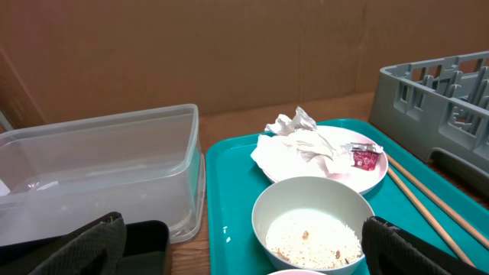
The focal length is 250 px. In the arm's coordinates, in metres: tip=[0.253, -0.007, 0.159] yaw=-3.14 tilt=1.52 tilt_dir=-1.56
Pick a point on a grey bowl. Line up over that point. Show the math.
Grey bowl: pixel (319, 194)
Spot straight below the gripper: below the image
Error right in the image ≈ 0.075 m
Error up in the image ≈ 0.161 m
Image right, in the arm's axes = (cos(yaw), sin(yaw)) = (cos(-3.14), sin(-3.14)) = (-1.000, -0.002)
Image up, in the arm's axes = (-sin(yaw), cos(yaw)) = (0.002, -1.000)
Move = error right × image right + error up × image up = 0.075 × (-1.000, -0.002) + 0.161 × (0.002, -1.000) = (-0.075, -0.161) m
Target = tip + move = (0.253, -0.007) + (-0.075, -0.161) = (0.178, -0.168) m
Distance to move = √((-0.075)² + (-0.161)²) = 0.178 m
Already lined up (within 0.02 m)? 0.178 ≥ 0.02, so no
